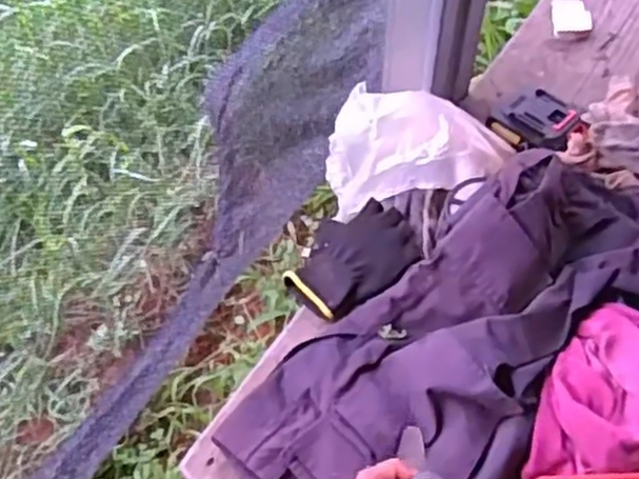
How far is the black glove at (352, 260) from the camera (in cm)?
80.5
